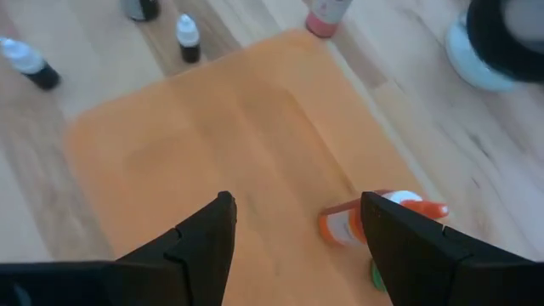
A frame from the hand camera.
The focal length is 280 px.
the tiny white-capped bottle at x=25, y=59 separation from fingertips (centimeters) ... 23
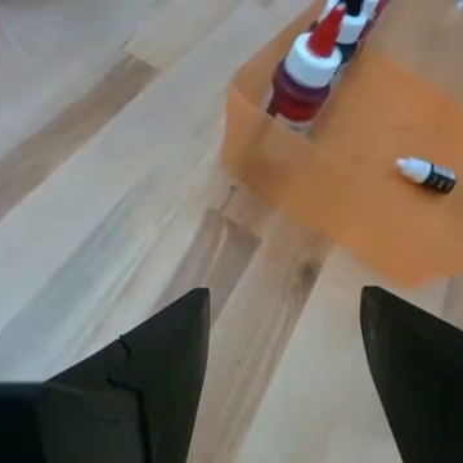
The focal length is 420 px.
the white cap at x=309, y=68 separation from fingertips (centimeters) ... 16
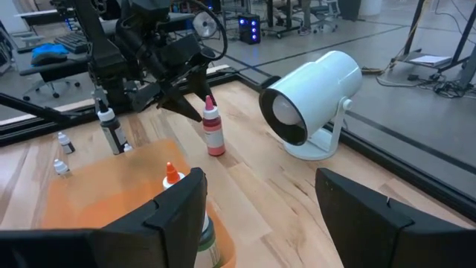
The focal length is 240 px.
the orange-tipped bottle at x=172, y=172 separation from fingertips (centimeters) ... 15
